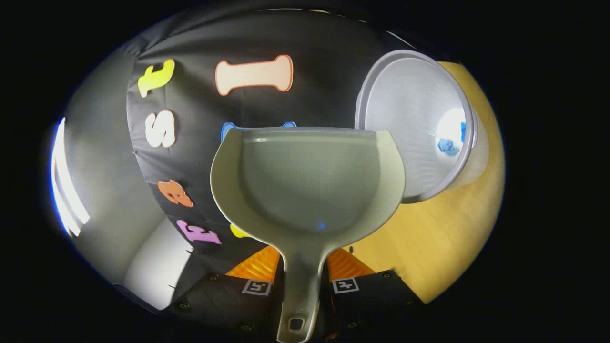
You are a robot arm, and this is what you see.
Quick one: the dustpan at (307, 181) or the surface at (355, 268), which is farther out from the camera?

dustpan at (307, 181)

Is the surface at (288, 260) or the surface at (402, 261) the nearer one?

surface at (288, 260)

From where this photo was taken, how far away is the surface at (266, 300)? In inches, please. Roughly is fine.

2

